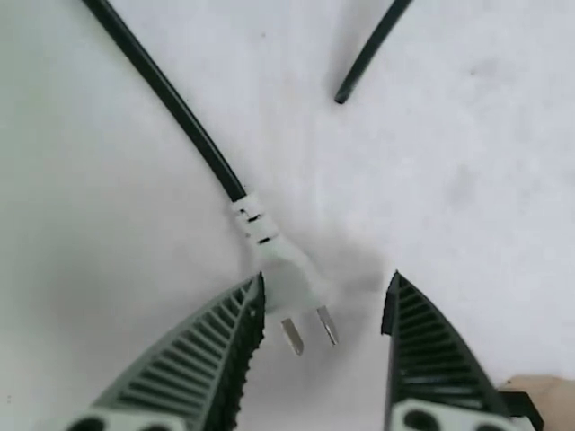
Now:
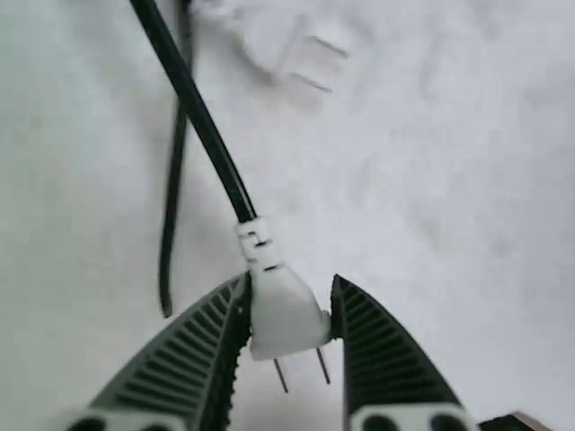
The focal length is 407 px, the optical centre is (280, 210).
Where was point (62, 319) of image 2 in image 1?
[119, 106]
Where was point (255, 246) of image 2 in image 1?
moved
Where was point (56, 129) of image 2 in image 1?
out of view
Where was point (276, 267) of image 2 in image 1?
moved
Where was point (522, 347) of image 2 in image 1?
out of view
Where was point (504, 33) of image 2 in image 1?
out of view
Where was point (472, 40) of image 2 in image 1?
out of view
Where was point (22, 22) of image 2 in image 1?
out of view
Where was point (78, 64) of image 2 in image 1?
out of view
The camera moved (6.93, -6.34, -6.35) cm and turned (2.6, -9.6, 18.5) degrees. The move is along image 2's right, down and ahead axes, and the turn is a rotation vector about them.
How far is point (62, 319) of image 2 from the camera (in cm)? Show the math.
In image 1: (119, 106)
Lens distortion: small
Corrected for the turn = (119, 106) rotated by (-2.6, 9.6, -18.5) degrees = (174, 173)
Parallax in y = 173 − 319 = -146 px
Pixels from centre = 173 − 210 = -37 px
Depth = (focal length × move down − pixels from centre × move ahead) ÷ parallax = (407 × (-6.34) − (-37) × (-6.35)) ÷ (-146) = (-2580.38 − 234.95) ÷ (-146) = -2815.33 ÷ (-146) = 19.3 cm
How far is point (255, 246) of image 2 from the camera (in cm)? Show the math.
In image 1: it moved, so can't triangulate
Estimated depth ≈ 12.0 cm
